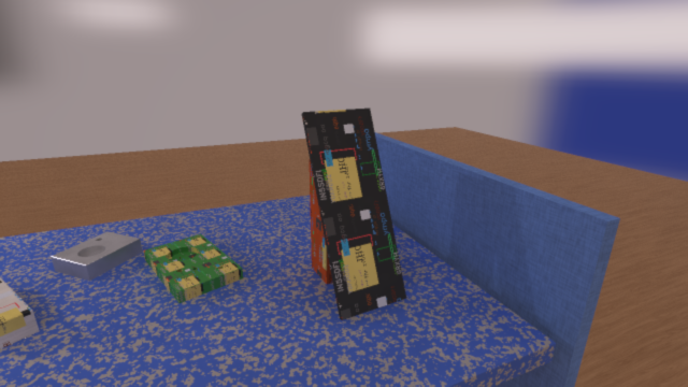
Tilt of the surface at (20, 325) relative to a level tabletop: 90 deg
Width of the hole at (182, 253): 45 millimetres
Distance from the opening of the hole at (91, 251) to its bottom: 7 millimetres
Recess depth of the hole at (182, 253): 9 millimetres
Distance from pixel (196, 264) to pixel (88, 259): 153 millimetres
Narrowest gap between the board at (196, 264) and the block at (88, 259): 26 millimetres
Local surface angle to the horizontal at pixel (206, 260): 0 deg
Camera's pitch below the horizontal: 19 deg
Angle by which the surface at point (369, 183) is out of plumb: 24 deg
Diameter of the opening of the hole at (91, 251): 36 millimetres
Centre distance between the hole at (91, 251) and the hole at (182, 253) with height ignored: 132 millimetres
